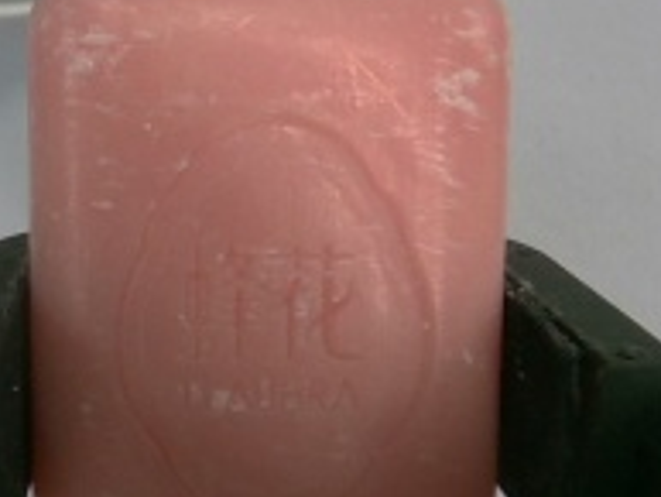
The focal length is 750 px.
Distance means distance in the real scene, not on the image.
Work out how far pixel x=597, y=200 is from pixel x=272, y=173. Reply in plain English. The Euclidean distance from pixel x=597, y=200 to pixel x=272, y=173 measures 125 millimeters.
How far off is pixel x=642, y=193 from whoever took this picture? Reply in plain English. Pixel x=642, y=193 appears at a camera distance of 188 millimeters.
Let me check the distance from pixel x=642, y=193 to pixel x=303, y=210. Reply in plain English. Measured point to point, pixel x=642, y=193 and pixel x=303, y=210 are 129 millimeters apart.
In this picture, how far from the camera is pixel x=529, y=59? Reply in plain English. Seen from the camera, pixel x=529, y=59 lies at a depth of 186 millimeters.
Compute the depth of pixel x=272, y=173 in camera coordinates. Reply in plain English. In camera coordinates, pixel x=272, y=173 has a depth of 81 millimeters.
